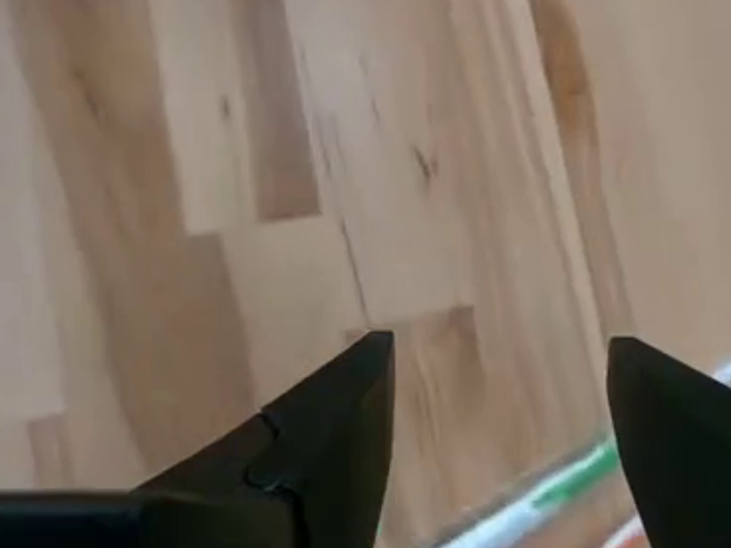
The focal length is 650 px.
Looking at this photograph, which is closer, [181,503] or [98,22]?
[181,503]

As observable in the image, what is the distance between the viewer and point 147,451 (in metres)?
0.21

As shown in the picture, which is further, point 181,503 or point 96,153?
point 96,153

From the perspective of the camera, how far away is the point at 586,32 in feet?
0.77

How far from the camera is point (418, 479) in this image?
0.696 feet

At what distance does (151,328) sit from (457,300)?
0.10 metres

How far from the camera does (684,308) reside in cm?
22.3

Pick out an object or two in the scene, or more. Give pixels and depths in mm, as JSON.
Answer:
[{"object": "green toothbrush", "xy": [571, 479], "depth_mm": 213}]

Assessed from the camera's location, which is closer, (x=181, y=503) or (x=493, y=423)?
(x=181, y=503)

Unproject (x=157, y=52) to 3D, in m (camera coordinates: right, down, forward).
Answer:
(-0.069, -0.075, 0.226)

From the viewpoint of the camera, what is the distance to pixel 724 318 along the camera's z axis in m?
0.22

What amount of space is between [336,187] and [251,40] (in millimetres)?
59

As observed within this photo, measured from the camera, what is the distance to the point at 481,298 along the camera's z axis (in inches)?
8.67

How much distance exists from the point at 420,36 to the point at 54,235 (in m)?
0.14

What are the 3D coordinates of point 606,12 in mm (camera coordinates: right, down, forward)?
(93, -101, 235)

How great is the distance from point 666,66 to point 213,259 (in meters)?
0.18

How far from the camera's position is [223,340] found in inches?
8.47

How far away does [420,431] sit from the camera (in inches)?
8.43
